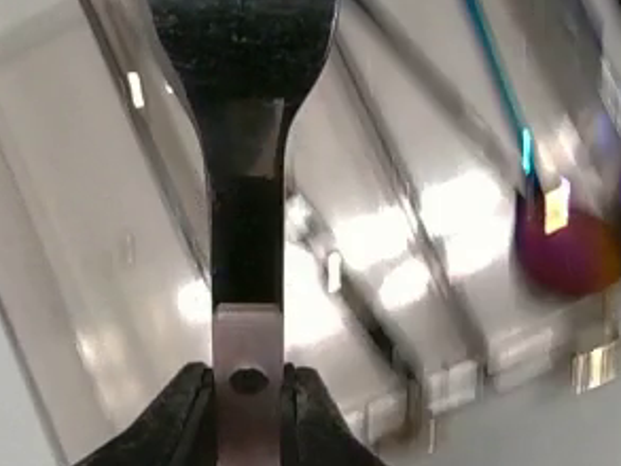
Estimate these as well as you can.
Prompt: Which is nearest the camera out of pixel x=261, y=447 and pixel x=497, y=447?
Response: Pixel x=261, y=447

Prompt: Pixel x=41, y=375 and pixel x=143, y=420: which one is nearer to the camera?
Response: Pixel x=143, y=420

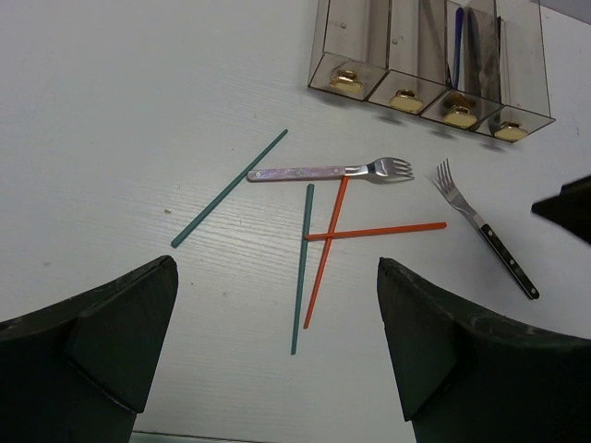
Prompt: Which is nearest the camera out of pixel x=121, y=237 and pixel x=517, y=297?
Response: Pixel x=121, y=237

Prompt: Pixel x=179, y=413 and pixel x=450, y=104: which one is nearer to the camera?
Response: Pixel x=179, y=413

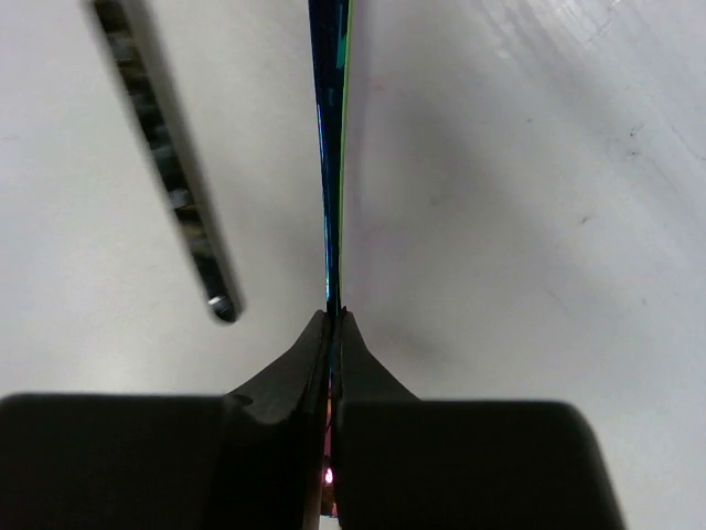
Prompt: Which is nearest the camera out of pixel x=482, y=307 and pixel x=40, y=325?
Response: Pixel x=482, y=307

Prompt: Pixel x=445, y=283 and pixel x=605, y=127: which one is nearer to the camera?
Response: Pixel x=605, y=127

